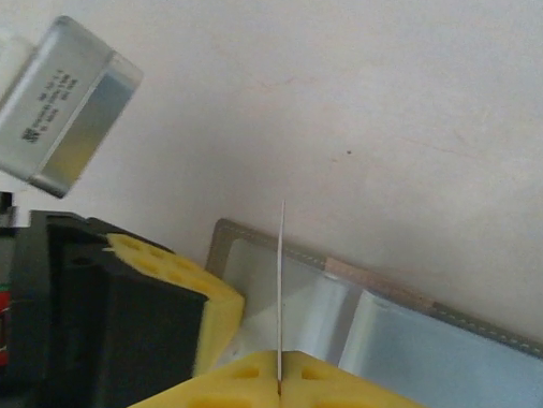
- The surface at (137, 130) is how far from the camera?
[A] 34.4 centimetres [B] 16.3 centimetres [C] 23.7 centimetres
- C
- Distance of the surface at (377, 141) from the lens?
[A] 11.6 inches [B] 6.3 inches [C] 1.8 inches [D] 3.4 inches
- B
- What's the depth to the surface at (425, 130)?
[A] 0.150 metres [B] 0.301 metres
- A
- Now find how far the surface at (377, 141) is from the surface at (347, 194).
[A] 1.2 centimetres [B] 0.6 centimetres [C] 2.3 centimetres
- C
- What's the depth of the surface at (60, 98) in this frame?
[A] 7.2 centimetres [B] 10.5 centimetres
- B
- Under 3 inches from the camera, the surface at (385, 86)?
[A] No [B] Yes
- A
